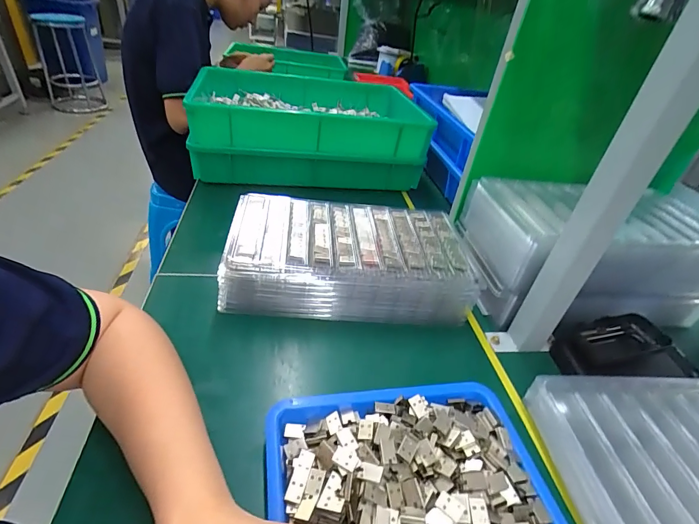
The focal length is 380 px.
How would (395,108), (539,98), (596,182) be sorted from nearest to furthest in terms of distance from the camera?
(596,182)
(539,98)
(395,108)

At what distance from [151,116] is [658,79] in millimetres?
1092

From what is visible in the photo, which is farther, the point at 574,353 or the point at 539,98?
the point at 539,98

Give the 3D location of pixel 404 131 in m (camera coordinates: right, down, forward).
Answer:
(0.100, -0.237, 0.693)

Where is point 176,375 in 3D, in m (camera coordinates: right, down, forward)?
(-0.130, 0.085, 0.287)

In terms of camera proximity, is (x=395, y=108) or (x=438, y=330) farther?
(x=395, y=108)

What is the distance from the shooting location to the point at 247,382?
0.373 metres

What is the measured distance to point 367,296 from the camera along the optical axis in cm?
44.3

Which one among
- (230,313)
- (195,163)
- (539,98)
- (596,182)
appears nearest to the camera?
(596,182)

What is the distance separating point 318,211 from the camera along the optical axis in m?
0.517

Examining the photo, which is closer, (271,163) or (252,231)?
(252,231)

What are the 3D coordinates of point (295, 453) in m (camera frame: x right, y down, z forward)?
(-0.045, 0.158, 0.315)

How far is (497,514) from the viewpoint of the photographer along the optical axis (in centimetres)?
27.8

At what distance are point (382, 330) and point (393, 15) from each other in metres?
1.701

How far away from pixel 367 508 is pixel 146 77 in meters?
1.101

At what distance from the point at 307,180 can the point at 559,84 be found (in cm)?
42.8

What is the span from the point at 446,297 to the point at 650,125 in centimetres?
24.4

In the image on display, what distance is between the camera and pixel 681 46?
0.269m

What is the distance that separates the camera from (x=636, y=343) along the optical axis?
0.447 meters

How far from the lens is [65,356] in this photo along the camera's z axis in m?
0.255

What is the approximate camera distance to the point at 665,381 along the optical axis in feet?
1.277

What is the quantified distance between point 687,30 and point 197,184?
668 millimetres

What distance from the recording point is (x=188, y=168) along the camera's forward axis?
1.059 m
